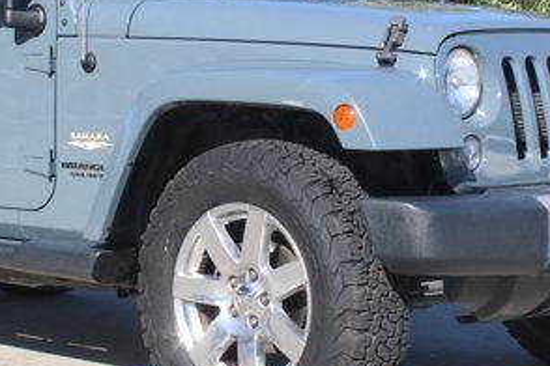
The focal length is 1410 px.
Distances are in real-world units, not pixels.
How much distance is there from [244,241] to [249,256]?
0.05 metres

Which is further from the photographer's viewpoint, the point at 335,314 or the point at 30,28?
the point at 30,28

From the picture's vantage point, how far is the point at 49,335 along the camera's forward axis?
695 cm

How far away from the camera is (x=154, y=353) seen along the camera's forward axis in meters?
4.79

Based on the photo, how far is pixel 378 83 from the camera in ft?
13.9

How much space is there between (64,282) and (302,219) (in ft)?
4.53

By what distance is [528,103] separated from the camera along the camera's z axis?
462 centimetres

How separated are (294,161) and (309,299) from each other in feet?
1.41

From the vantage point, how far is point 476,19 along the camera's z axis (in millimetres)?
4636

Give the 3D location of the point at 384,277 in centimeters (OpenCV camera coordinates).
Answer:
(33, 28, 432)

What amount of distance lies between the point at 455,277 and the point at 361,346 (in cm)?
39

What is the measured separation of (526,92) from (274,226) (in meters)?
0.93

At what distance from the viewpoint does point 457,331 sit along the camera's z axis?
706 cm

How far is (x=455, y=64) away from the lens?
4480 mm

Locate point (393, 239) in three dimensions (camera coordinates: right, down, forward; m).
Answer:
(0.35, 0.17, 4.18)

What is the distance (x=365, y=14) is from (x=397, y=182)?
57 cm

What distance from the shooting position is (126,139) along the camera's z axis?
4.83 metres

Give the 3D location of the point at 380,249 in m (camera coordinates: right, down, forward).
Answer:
(0.31, 0.20, 4.22)

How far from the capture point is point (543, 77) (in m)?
4.71
